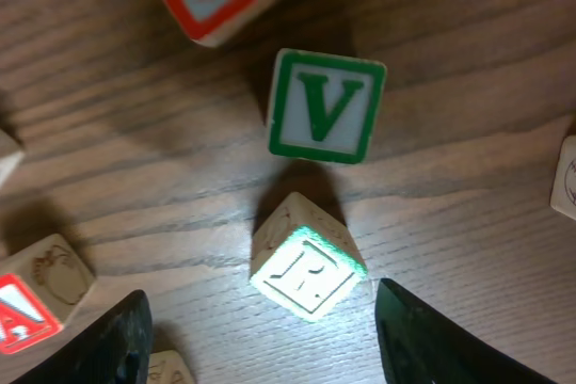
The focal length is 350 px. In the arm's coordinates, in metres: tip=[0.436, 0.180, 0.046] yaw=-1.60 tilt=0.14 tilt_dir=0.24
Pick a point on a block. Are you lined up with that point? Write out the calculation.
Block: at (19, 305)
Going straight down, the gripper lands at: (257, 273)
Error right in the picture ≈ -0.086 m
Error up in the picture ≈ -0.016 m
Picture right, in the arm's axes = (cos(yaw), sin(yaw)) = (cos(-1.60), sin(-1.60)) = (-0.029, -1.000)
Picture up, in the arm's axes = (-sin(yaw), cos(yaw)) = (1.000, -0.029)
Move = error right × picture right + error up × picture up = -0.086 × (-0.029, -1.000) + (-0.016) × (1.000, -0.029) = (-0.014, 0.086) m
Goal = tip + move = (0.436, 0.180) + (-0.014, 0.086) = (0.422, 0.266) m
Length of the move = √((-0.014)² + 0.086²) = 0.087 m
Lined up (within 0.02 m)? 0.087 ≥ 0.02, so no
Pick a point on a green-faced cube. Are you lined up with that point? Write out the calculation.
Green-faced cube: at (308, 268)
Going straight down, the gripper lands at: (257, 273)
Error right in the picture ≈ 0.017 m
Error up in the picture ≈ 0.003 m
Picture right, in the arm's axes = (cos(yaw), sin(yaw)) = (cos(-1.60), sin(-1.60)) = (-0.029, -1.000)
Picture up, in the arm's axes = (-sin(yaw), cos(yaw)) = (1.000, -0.029)
Move = error right × picture right + error up × picture up = 0.017 × (-0.029, -1.000) + 0.003 × (1.000, -0.029) = (0.003, -0.017) m
Goal = tip + move = (0.436, 0.180) + (0.003, -0.017) = (0.439, 0.163) m
Length of the move = √(0.003² + (-0.017)²) = 0.017 m
Lined up (within 0.02 m)? 0.017 < 0.02, so yes
